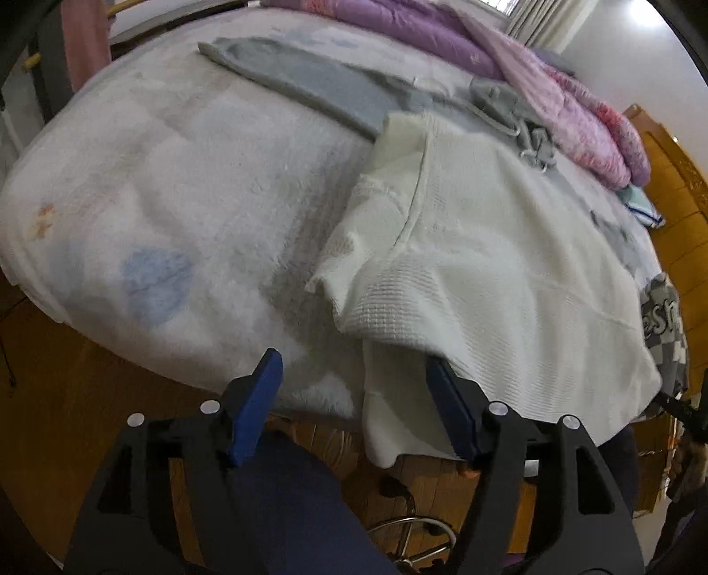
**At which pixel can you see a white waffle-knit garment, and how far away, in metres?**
column 487, row 248, 0.166 m

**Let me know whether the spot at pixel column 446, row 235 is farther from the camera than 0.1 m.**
Yes.

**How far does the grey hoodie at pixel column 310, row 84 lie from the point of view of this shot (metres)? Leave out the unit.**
0.276

